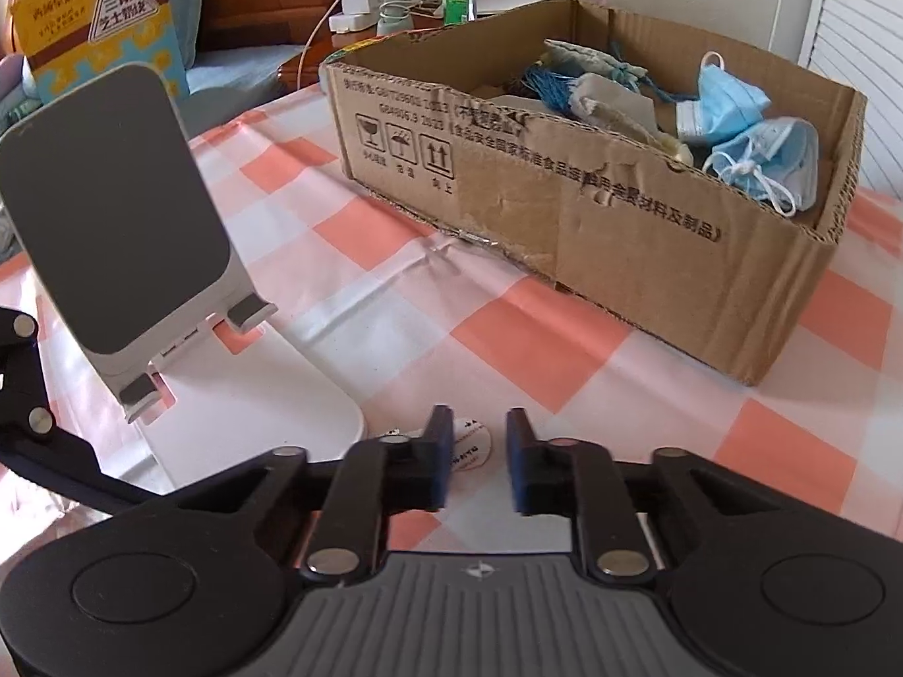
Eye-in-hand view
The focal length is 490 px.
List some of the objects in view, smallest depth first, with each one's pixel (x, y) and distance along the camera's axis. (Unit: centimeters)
1. cardboard box: [681, 255]; 15.7 cm
2. white round sticker: [472, 440]; 16.6 cm
3. blue face mask: [775, 161]; 21.8 cm
4. blue face mask: [727, 106]; 22.6 cm

